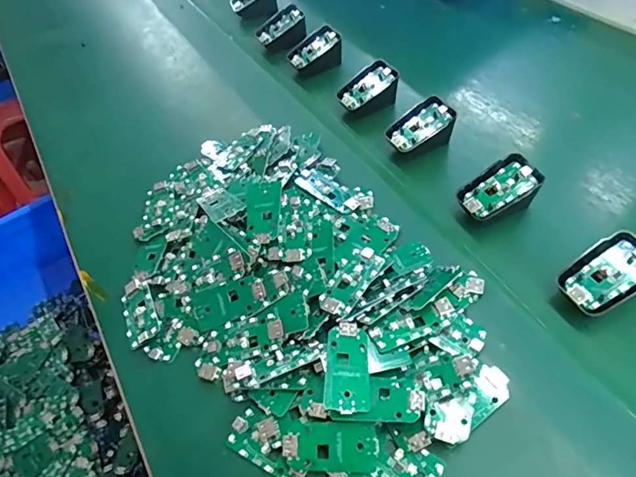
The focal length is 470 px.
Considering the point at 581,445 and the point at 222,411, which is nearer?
the point at 581,445

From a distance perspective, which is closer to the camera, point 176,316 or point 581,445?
point 581,445

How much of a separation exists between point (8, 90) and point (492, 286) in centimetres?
118.5

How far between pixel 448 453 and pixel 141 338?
0.832 feet

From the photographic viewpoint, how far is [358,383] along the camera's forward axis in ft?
1.067

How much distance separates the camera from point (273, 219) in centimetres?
41.6

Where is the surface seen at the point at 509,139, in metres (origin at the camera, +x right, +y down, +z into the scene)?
(0.204, -0.105, 0.499)

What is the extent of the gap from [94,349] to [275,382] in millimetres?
559

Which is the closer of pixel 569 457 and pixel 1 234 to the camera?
pixel 569 457

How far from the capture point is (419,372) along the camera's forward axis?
33.4cm

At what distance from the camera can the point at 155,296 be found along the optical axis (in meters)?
0.409

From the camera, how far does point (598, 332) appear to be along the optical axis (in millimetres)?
369

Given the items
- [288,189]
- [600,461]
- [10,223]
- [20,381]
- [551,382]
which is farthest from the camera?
[10,223]

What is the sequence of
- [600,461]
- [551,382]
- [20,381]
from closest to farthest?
[600,461] < [551,382] < [20,381]

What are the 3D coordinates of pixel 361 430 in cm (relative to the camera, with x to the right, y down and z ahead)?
(3.0, 13.2, 32.0)

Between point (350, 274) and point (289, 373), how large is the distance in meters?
0.090

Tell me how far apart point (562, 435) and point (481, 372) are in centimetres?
6.2

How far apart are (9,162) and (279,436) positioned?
159.6cm

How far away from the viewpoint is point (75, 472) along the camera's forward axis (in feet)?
2.177

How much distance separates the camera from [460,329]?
13.62 inches

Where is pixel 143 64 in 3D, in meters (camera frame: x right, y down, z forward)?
(-0.274, -0.272, 0.732)

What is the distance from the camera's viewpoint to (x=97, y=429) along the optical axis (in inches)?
27.97

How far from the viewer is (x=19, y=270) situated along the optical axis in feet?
3.003
